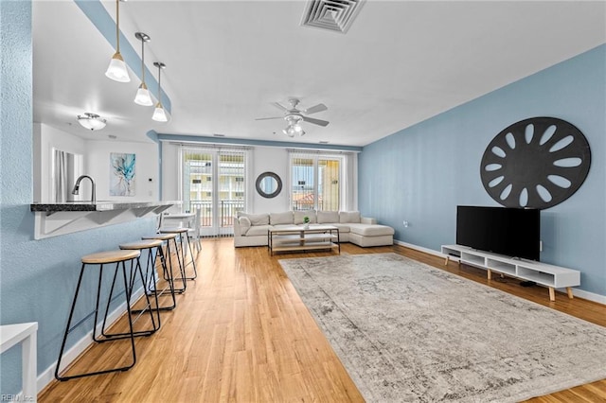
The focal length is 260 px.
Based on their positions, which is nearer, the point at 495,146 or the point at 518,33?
the point at 518,33

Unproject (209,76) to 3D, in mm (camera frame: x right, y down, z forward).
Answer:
(-1212, -1630, 3318)

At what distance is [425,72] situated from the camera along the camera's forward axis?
3.24m

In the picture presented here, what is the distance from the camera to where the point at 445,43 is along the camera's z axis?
2.62 metres

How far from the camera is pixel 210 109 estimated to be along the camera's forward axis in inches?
181

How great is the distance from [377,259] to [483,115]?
2.85m

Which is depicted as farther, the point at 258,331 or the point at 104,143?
the point at 104,143

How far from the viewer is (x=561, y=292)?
3010 millimetres

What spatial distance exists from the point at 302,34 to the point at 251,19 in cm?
50

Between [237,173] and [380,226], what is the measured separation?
4.12 m

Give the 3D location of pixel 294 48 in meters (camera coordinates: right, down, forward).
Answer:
(-0.09, -1.64, 2.73)

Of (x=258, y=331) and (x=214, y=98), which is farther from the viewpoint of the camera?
(x=214, y=98)

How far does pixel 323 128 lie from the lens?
5820 mm

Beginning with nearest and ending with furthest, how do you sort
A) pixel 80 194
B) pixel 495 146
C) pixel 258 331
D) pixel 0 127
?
pixel 0 127
pixel 258 331
pixel 495 146
pixel 80 194

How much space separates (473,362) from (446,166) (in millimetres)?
3741

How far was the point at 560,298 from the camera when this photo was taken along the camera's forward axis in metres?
2.84

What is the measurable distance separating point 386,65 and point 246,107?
96.4 inches

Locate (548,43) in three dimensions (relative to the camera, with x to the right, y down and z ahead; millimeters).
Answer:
(2543, -1641, 2643)

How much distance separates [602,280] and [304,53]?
4004mm

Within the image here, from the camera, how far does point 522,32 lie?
247cm

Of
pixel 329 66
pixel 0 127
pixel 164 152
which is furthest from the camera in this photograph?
pixel 164 152

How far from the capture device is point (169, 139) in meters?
6.41

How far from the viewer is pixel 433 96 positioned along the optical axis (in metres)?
4.04
